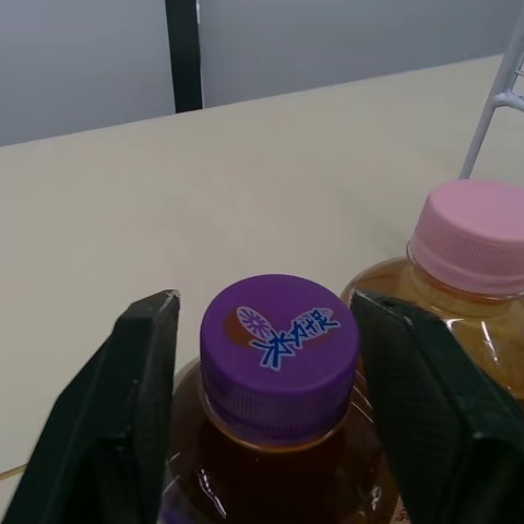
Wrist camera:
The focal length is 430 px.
would the purple cap at 280,337 be more than 0.012 m across
A) Yes
B) No
A
What's the distance from my viewpoint to the pink cap at 484,237?
A) 0.051 m
B) 0.093 m
C) 0.171 m
B
How far from the pink cap at 484,237 is the purple cap at 280,337?
A) 0.053 m
B) 0.026 m
A
